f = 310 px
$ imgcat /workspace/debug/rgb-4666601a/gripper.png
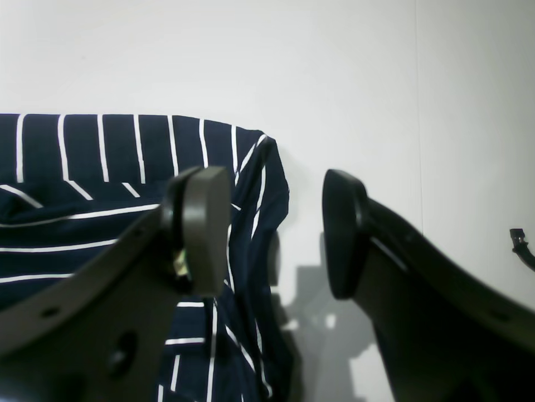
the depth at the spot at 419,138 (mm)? 329 mm
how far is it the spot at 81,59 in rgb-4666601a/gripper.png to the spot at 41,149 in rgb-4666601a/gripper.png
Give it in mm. 85 mm
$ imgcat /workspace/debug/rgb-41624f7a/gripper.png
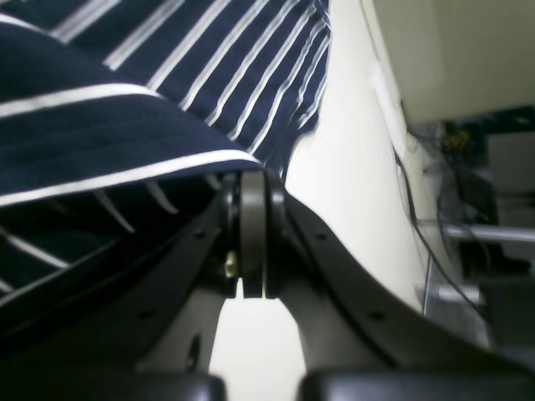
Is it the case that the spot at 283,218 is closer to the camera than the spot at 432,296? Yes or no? yes
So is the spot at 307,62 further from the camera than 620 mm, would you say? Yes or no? no
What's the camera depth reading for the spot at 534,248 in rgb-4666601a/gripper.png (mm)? 347 mm
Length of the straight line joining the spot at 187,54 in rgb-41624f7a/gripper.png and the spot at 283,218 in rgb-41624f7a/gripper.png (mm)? 209 mm
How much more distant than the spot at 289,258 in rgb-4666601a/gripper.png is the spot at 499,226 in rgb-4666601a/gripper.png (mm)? 55 mm
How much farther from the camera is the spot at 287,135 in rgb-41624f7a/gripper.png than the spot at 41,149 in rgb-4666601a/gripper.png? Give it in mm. 110 mm
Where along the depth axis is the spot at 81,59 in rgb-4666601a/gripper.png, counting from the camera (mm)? 264 mm
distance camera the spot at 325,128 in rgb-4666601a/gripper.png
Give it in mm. 307 mm
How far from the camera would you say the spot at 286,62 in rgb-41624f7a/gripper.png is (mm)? 355 mm
